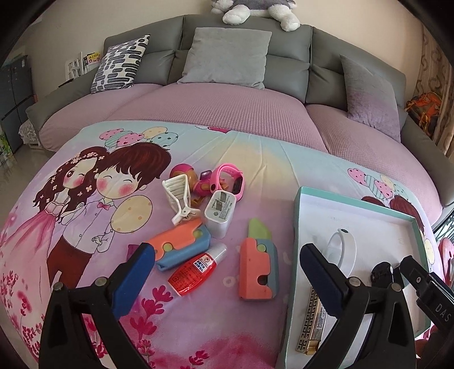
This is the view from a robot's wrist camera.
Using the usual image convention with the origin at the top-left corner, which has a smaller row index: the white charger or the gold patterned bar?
The white charger
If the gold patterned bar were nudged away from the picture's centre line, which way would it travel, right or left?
Right
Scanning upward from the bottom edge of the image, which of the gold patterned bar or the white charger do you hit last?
The white charger
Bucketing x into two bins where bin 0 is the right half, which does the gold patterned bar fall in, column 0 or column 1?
Column 0
